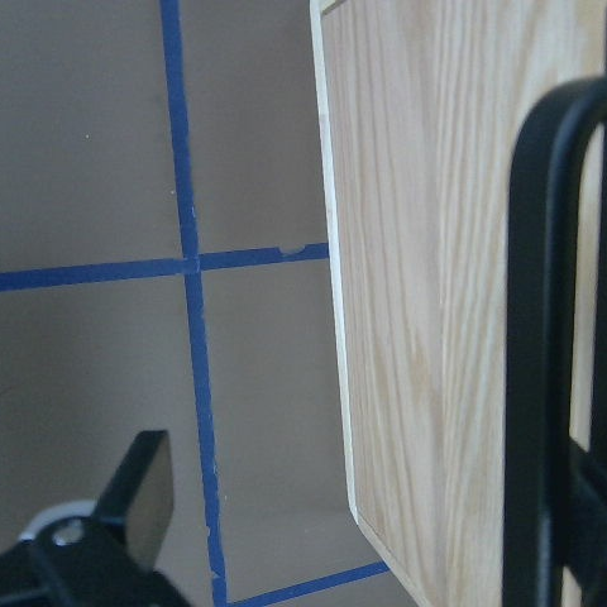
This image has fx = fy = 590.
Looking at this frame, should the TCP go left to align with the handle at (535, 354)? no
